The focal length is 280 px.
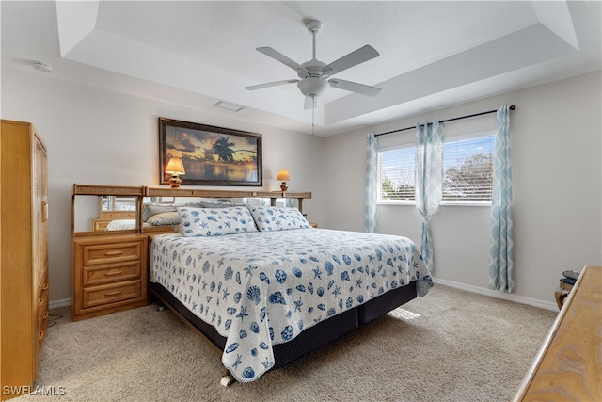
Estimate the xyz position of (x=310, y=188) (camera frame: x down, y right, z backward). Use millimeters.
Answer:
(-233, 188, -5402)

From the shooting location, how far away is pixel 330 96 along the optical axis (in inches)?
171

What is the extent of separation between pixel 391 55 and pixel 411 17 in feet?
2.12

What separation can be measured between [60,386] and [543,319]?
3872 mm

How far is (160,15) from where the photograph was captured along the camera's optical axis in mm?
2432

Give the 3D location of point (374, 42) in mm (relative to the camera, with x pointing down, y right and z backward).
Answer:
(-1584, 740, -2848)

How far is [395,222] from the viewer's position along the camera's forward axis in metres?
4.43

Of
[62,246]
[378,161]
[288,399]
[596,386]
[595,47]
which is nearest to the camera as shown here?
[596,386]

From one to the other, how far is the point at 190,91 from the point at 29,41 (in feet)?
4.41

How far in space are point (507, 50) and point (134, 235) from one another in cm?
418

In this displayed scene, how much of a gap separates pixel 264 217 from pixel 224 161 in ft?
4.03

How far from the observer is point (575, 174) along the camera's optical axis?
2.88 m

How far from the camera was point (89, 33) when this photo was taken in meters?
2.54

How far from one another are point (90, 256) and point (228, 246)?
1432 millimetres

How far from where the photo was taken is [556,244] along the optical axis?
117 inches

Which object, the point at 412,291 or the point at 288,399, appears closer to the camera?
the point at 288,399

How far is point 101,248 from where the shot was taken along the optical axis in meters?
2.71

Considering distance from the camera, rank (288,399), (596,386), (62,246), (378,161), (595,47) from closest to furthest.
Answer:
(596,386) < (288,399) < (595,47) < (62,246) < (378,161)

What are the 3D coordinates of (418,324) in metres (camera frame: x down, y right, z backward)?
(1.12, 1.06, -2.57)

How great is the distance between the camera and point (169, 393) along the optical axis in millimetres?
1639

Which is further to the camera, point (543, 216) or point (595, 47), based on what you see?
point (543, 216)

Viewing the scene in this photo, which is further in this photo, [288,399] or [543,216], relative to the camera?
[543,216]

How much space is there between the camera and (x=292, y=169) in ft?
16.7
